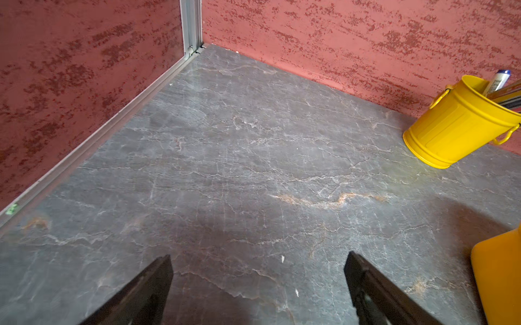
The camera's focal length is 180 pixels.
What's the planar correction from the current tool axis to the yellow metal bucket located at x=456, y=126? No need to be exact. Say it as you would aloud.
Three hundred five millimetres right and five millimetres up.

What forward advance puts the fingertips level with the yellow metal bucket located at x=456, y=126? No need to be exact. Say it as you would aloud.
Two hundred eleven millimetres.

